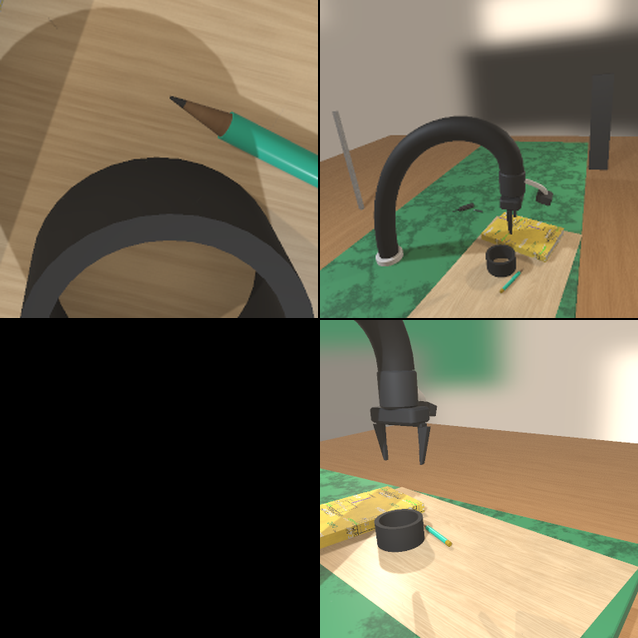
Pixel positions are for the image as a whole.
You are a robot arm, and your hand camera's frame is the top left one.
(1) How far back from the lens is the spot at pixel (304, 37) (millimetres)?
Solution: Around 233 millimetres.
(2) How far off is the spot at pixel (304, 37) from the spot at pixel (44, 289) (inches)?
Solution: Around 5 inches.
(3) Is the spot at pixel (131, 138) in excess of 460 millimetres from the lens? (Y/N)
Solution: N.
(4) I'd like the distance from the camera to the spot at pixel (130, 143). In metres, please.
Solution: Around 0.24 metres.
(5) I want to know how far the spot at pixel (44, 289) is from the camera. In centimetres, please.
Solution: Around 20 centimetres.
